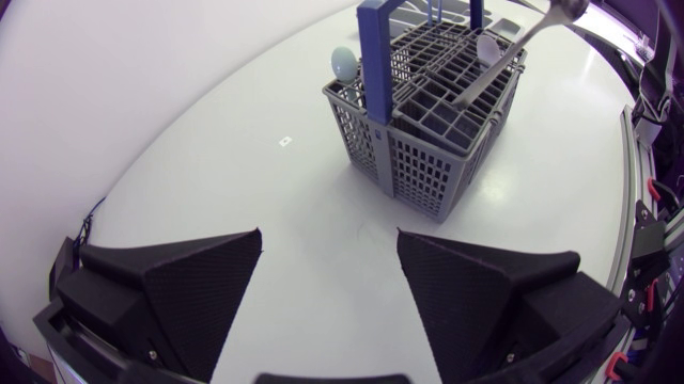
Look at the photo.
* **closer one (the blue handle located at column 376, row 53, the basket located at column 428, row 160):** the blue handle
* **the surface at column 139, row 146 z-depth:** 50.4 centimetres
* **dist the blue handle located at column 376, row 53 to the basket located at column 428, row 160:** 8.7 centimetres
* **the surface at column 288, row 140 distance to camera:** 37.1 centimetres
